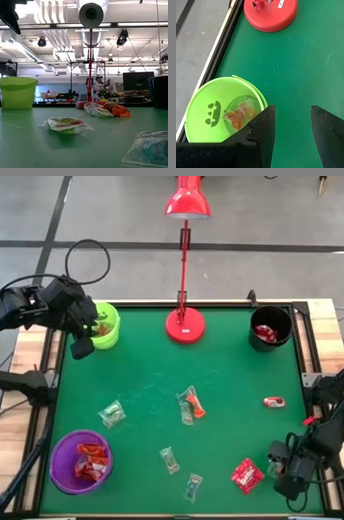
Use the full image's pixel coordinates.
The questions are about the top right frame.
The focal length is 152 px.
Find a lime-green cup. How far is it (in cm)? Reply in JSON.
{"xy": [222, 112], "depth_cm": 36.5}
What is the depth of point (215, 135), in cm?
32.4
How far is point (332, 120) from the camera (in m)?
0.080
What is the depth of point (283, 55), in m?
0.393
